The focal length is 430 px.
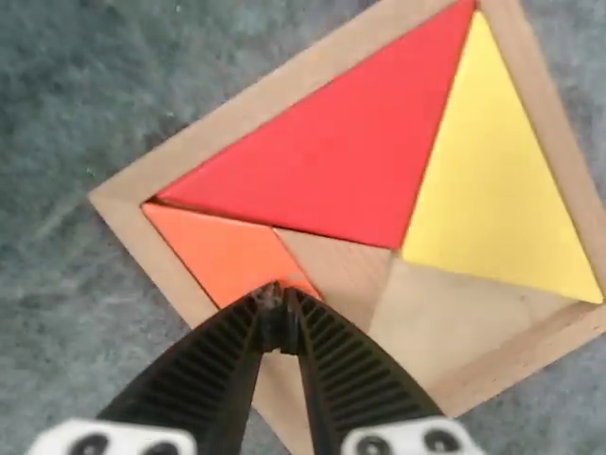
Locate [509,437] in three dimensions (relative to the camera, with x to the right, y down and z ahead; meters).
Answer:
(0.078, 0.079, 0.159)

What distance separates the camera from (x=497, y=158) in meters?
0.120

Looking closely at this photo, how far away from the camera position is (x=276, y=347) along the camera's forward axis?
0.379ft

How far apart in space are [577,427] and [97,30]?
206mm

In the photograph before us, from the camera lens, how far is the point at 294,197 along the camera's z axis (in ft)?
0.381

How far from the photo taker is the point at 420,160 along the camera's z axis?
0.116 metres

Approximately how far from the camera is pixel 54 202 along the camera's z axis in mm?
120

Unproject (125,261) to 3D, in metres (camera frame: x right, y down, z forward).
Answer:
(-0.051, 0.011, 0.127)

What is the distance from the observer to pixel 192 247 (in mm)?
118

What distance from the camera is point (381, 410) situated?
82 millimetres

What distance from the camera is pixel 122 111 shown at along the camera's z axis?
0.380 ft

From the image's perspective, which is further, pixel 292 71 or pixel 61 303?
pixel 61 303

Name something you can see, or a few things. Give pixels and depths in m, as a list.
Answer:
- square wooden tray (133,204): 0.115 m
- large yellow triangle (483,190): 0.122 m
- large red triangle (331,161): 0.114 m
- small orange triangle (222,251): 0.119 m

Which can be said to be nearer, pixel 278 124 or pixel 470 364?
pixel 278 124

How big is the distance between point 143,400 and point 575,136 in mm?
136

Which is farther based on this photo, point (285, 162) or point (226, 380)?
point (285, 162)

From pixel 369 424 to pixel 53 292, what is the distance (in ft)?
0.324

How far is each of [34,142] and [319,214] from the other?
0.259 ft
